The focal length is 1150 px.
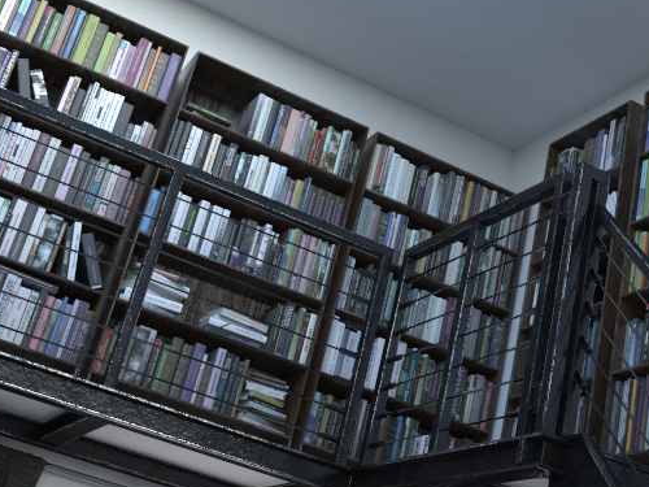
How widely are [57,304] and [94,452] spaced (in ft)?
1.99

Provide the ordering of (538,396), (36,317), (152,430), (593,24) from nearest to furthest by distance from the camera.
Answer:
(538,396)
(152,430)
(36,317)
(593,24)

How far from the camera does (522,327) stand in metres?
4.63

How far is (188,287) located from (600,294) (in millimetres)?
1728

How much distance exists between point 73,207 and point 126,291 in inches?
15.4

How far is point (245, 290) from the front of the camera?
498 cm

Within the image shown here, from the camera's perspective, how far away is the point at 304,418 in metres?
4.77

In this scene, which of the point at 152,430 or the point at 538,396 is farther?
the point at 152,430

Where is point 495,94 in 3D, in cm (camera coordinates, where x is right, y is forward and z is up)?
(81, 542, 71)

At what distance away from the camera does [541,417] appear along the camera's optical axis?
10.2 ft

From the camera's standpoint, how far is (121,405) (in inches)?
149

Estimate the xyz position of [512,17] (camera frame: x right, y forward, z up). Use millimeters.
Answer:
(799, 4813, 961)

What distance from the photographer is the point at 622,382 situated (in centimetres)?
396

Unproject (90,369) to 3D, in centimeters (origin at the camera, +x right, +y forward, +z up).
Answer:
(-88, 442, -47)

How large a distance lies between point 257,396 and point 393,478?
1.05 metres

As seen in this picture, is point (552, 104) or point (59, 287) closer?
point (59, 287)

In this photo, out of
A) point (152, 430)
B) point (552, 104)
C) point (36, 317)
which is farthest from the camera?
point (552, 104)

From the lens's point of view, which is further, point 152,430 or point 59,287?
point 59,287

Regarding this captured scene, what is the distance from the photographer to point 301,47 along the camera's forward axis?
215 inches

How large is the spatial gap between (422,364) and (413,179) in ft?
2.79

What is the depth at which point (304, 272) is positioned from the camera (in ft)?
16.1

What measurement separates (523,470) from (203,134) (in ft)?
7.69

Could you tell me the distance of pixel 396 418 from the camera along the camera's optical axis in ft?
16.3
